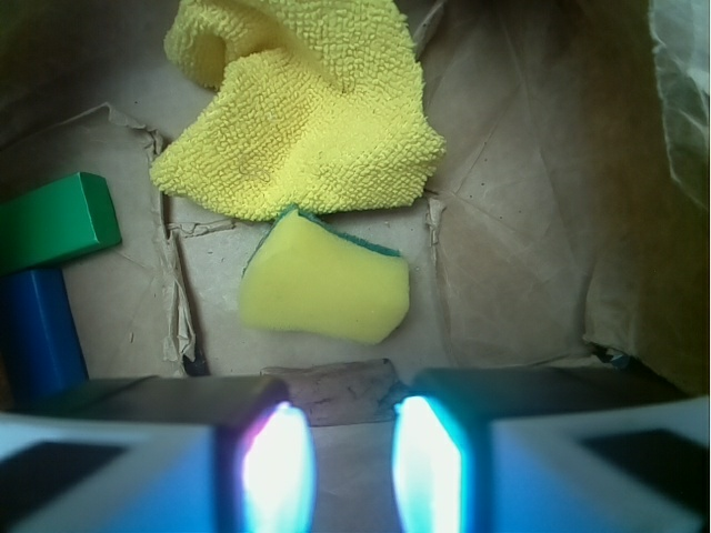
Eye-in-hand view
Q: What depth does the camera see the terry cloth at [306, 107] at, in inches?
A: It's roughly 5.0 in from the lens.
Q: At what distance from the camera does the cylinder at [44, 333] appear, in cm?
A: It's about 14.4 cm away.
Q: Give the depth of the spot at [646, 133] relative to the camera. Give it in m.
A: The depth is 0.112 m.
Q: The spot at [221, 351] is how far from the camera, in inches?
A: 6.1 in, roughly.
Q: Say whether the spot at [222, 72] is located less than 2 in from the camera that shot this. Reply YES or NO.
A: NO.
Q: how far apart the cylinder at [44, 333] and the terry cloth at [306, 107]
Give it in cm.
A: Just about 14.0 cm.
